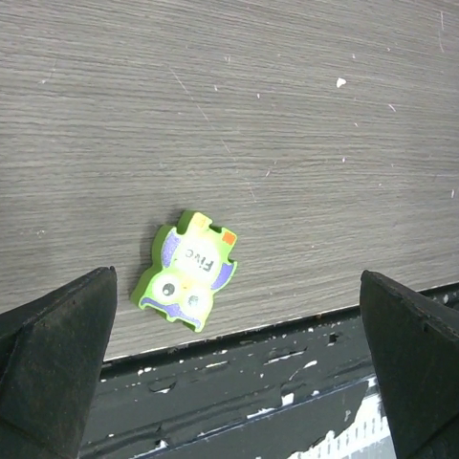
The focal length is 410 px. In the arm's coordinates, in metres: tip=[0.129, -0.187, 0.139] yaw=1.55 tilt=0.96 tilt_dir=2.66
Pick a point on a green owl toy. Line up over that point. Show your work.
Green owl toy: pixel (191, 272)
Where the gripper would land: (128, 251)
Error right in the image ~ 0.034 m
Error up in the image ~ -0.013 m
Image right, in the arm's axes = (cos(yaw), sin(yaw)) = (cos(1.55), sin(1.55)) = (0.021, 1.000)
Image up, in the arm's axes = (-sin(yaw), cos(yaw)) = (-1.000, 0.021)
Move = error right * image right + error up * image up = 0.034 * (0.021, 1.000) + (-0.013) * (-1.000, 0.021) = (0.014, 0.034) m
Goal = tip + move = (0.129, -0.187) + (0.014, 0.034) = (0.143, -0.153) m
Length of the move = sqrt(0.014**2 + 0.034**2) = 0.037 m
Lined up already (within 0.02 m)? 0.037 >= 0.02, so no
